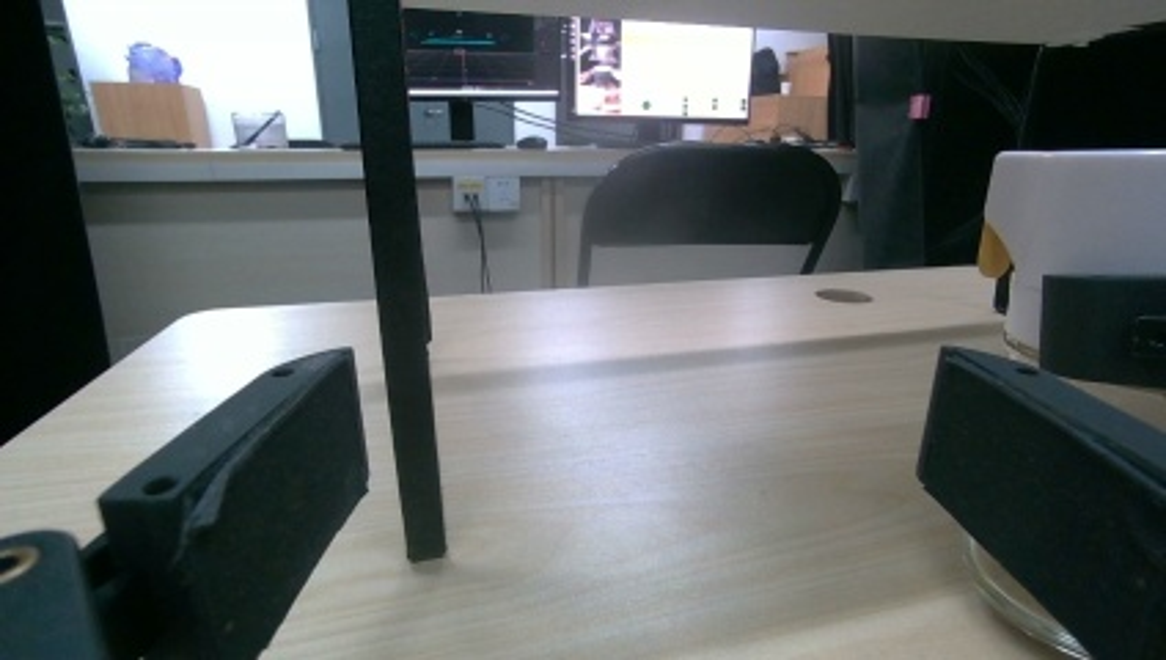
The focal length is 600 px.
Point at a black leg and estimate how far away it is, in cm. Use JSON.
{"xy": [400, 276], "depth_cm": 16.8}
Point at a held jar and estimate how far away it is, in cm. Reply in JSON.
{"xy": [1079, 221], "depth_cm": 13.7}
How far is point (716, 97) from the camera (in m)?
1.861
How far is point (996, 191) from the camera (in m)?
0.167
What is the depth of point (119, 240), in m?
1.329
